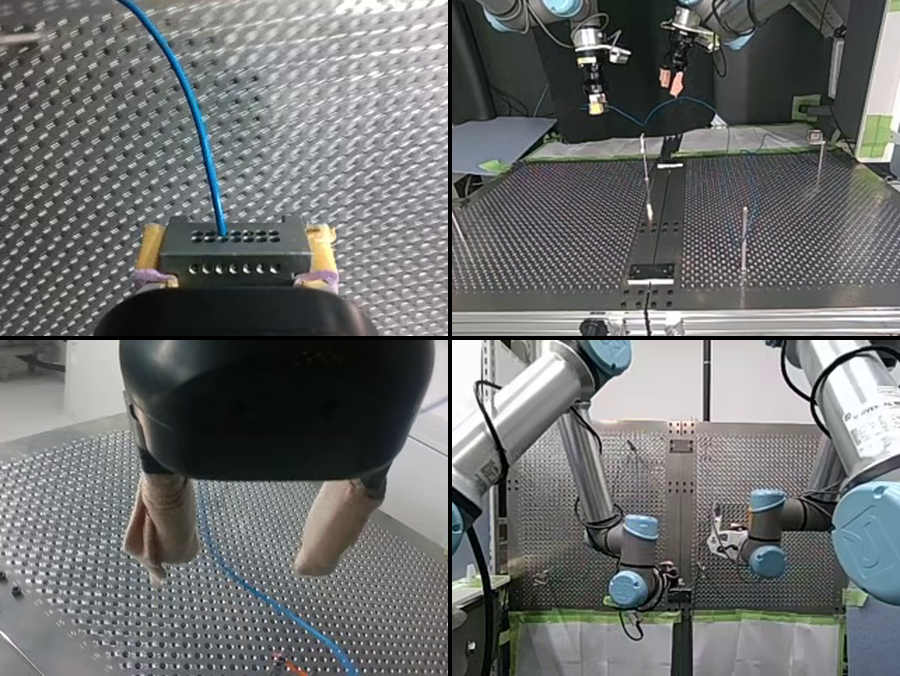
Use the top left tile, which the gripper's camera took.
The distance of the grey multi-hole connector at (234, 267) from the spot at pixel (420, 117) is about 38.3 cm.
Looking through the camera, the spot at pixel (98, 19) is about 38.0 cm away.
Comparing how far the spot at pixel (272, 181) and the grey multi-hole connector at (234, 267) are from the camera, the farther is the spot at pixel (272, 181).
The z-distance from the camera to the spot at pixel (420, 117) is 42.8 cm.
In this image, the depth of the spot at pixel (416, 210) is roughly 45.9 cm.
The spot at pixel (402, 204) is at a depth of 45.6 cm.
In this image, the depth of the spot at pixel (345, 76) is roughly 41.0 cm.
